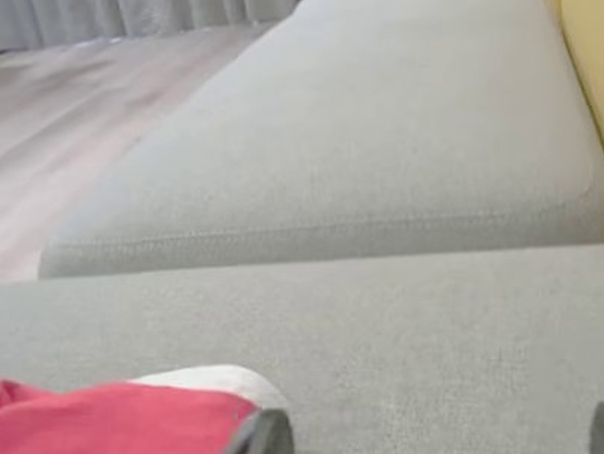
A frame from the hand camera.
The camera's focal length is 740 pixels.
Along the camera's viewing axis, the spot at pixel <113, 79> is 321.6 cm out.
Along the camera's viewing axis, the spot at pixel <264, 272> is 52.3 cm out.
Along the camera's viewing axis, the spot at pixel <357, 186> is 68.8 cm out.
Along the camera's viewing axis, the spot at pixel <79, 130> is 256.6 cm out.
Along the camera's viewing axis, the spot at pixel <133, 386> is 29.4 cm out.
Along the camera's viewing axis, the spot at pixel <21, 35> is 426.1 cm out.
